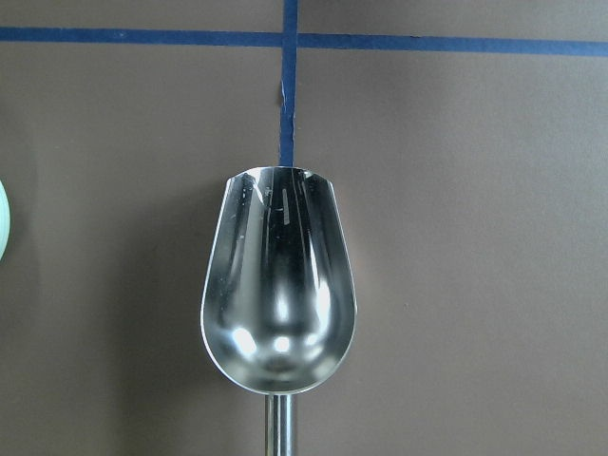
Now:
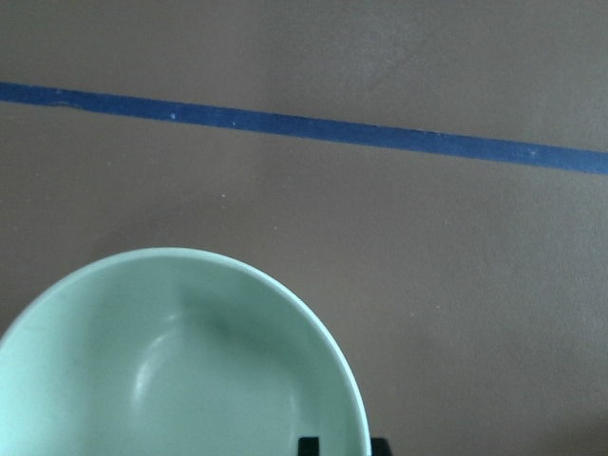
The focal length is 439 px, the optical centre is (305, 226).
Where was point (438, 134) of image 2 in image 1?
[61, 28]
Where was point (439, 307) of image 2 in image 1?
[72, 140]
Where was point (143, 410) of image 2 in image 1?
out of view
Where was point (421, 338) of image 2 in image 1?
[63, 161]
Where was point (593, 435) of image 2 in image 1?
[170, 205]
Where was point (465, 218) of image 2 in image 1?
[83, 82]
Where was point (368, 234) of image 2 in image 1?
[23, 99]
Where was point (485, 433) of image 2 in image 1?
[107, 212]
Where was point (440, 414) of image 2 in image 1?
[79, 205]
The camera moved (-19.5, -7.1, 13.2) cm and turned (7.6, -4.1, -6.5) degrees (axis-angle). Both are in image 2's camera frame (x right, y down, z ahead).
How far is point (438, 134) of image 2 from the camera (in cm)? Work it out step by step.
In image 1: (61, 28)
Lens distortion: small
With the camera's turn undone = (61, 28) rotated by (-7.6, 4.1, 6.5) degrees = (130, 78)
Parallax in x = 130 - 438 = -308 px
Pixels from centre = 130 - 305 = -175 px
Depth = (focal length * move right - pixels from centre * move ahead) / parallax = (439 * (-19.5) - (-175) * 13.2) / (-308) = (-8560.5 - (-2310)) / (-308) = -6250.5 / (-308) = 20.3 cm
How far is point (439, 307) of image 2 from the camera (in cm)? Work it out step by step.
In image 1: (72, 140)
Lens distortion: small
With the camera's turn undone = (72, 140) rotated by (-7.6, 4.1, 6.5) degrees = (122, 178)
Parallax in x = 122 - 439 = -317 px
Pixels from centre = 122 - 305 = -183 px
Depth = (focal length * move right - pixels from centre * move ahead) / parallax = (439 * (-19.5) - (-183) * 13.2) / (-317) = (-8560.5 - (-2415.6)) / (-317) = -6144.9 / (-317) = 19.4 cm
